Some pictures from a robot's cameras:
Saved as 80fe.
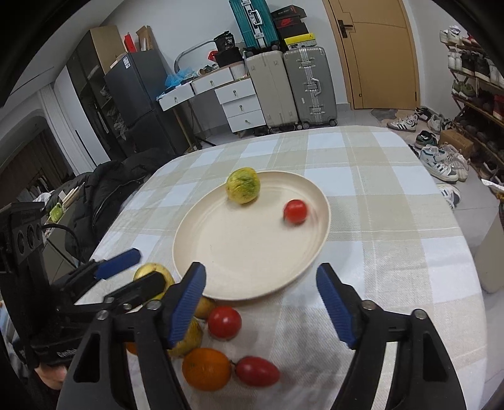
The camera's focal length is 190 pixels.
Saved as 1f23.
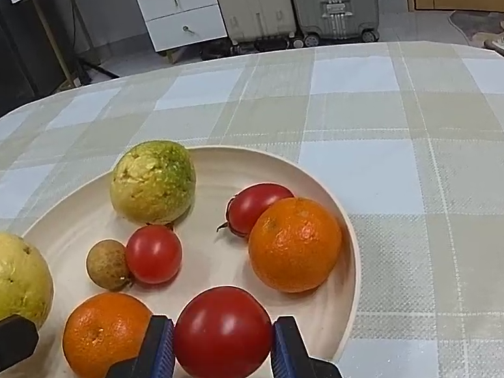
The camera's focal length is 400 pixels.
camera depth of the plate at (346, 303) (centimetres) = 14.5
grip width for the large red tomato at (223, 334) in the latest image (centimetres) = 3.0
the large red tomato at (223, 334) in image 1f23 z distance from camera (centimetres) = 11.1
